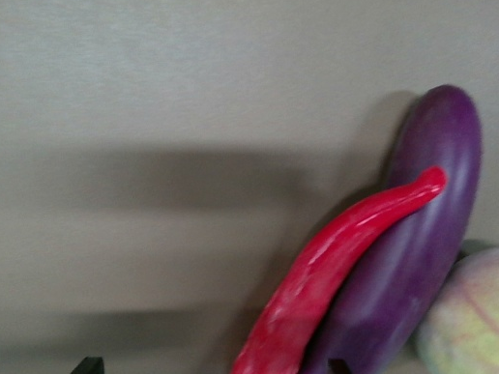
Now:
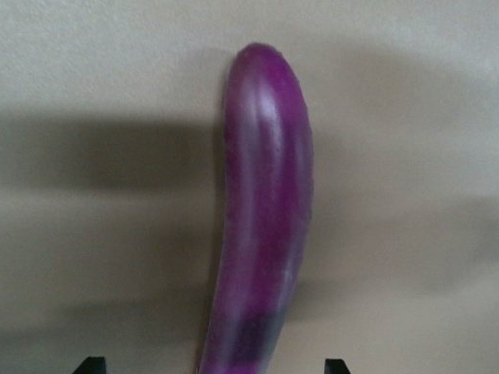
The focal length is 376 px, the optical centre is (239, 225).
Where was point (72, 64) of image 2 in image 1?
[262, 134]
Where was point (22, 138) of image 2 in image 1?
[221, 198]
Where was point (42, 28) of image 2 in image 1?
[242, 109]
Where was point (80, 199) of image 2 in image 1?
[261, 246]
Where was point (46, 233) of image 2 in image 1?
[233, 275]
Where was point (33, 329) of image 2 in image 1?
[215, 358]
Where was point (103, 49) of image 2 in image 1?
[288, 120]
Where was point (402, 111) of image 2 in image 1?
out of view
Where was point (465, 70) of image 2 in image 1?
out of view
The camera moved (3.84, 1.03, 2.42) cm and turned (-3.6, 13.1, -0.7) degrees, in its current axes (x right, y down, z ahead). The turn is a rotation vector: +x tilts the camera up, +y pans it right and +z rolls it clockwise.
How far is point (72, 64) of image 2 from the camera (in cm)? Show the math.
Same point in image 1: (262, 134)
Lens distortion: small
With the camera's turn undone = (262, 134) rotated by (3.6, -13.1, 0.7) degrees = (176, 107)
Shift in x = 176 - 72 = 104 px
Pixels from centre = 176 - 239 = -63 px
Depth = (focal length × move right - pixels from centre × move ahead) / shift = (376 × 3.84 - (-63) × 2.42) / 104 = (1443.84 - (-152.46)) / 104 = 1596.3 / 104 = 15.3 cm
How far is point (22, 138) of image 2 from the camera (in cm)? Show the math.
Same point in image 1: (221, 198)
Lens distortion: small
With the camera's turn undone = (221, 198) rotated by (3.6, -13.1, 0.7) degrees = (132, 172)
Shift in x = 132 - 22 = 110 px
Pixels from centre = 132 - 239 = -107 px
Depth = (focal length × move right - pixels from centre × move ahead) / shift = (376 × 3.84 - (-107) × 2.42) / 110 = (1443.84 - (-258.94)) / 110 = 1702.78 / 110 = 15.5 cm
